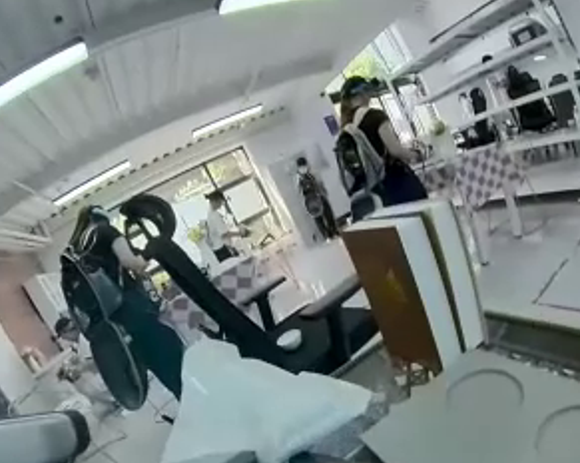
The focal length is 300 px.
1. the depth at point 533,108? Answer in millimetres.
3483
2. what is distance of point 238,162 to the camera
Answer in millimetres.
5220
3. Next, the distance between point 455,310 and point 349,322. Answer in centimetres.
69.5
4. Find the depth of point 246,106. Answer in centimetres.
470.1
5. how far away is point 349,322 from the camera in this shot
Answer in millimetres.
1017
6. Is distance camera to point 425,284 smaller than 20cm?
No
